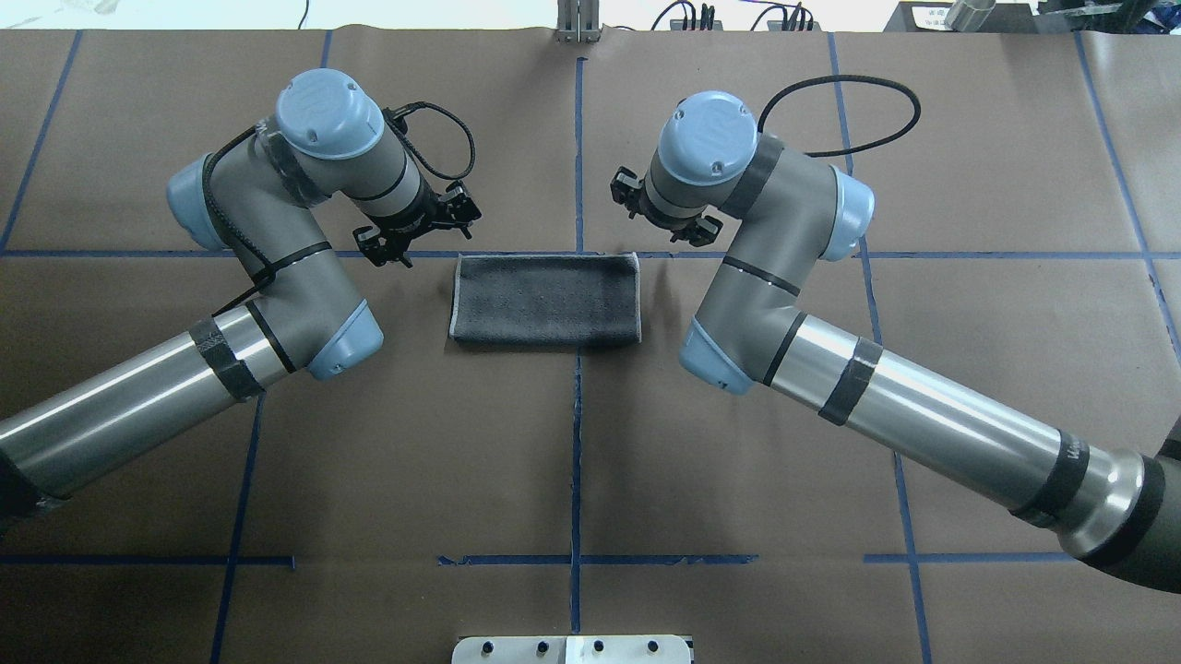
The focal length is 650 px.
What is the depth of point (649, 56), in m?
1.024
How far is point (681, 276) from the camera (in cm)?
88.9
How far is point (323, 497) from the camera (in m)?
0.781
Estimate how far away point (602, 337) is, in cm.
83.9
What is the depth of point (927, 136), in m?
0.975
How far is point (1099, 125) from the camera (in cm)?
98.1
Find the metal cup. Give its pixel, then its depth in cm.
(968, 16), 107.9 cm
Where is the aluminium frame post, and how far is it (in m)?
(578, 20), 0.991 m
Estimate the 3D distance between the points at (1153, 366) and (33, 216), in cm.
153.6
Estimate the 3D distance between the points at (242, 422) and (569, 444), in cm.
41.3
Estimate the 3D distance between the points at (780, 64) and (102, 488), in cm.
110.4
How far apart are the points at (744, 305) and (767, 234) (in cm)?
6.5
